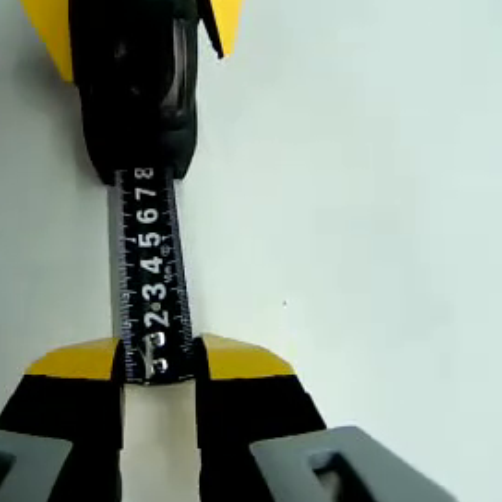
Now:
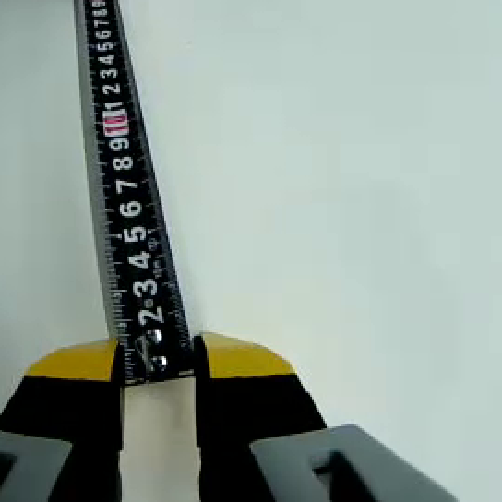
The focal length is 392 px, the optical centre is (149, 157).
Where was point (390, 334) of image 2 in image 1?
out of view
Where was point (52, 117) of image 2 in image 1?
hidden
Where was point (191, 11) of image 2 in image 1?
[288, 259]
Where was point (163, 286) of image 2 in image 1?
moved
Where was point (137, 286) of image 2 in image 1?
moved
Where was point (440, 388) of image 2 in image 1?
out of view
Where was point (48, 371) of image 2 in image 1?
on the gripper
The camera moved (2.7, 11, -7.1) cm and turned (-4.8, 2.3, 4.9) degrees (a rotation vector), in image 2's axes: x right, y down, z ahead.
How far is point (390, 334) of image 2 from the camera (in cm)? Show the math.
Same point in image 1: out of view, so can't triangulate
Depth ≈ 12.1 cm
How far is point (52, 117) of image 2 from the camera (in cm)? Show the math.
Same point in image 1: hidden, so can't triangulate
Depth ≈ 18.6 cm
